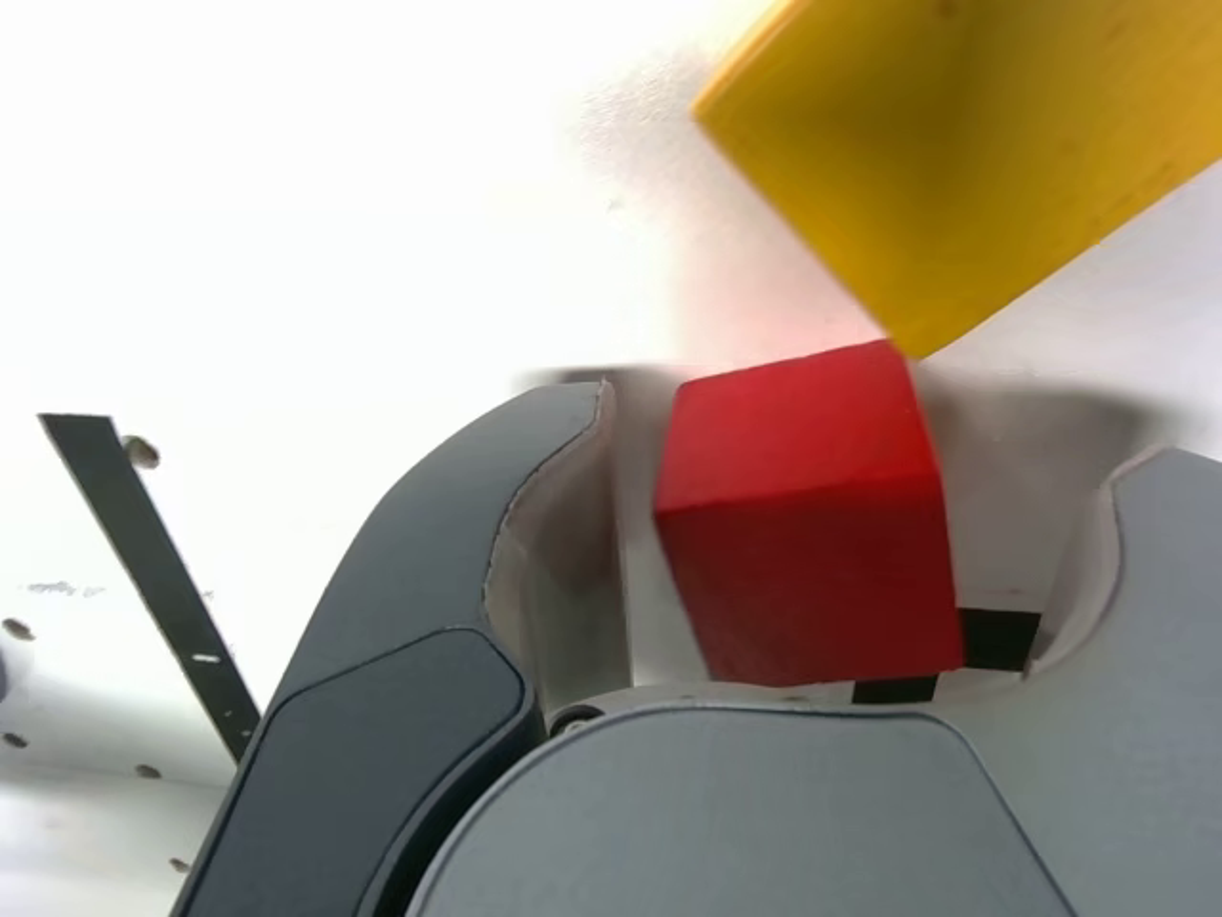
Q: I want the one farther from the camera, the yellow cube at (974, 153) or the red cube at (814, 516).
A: the red cube
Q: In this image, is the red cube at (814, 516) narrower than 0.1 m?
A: Yes.
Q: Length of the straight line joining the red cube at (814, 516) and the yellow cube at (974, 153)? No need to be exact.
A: They're about 5 cm apart.
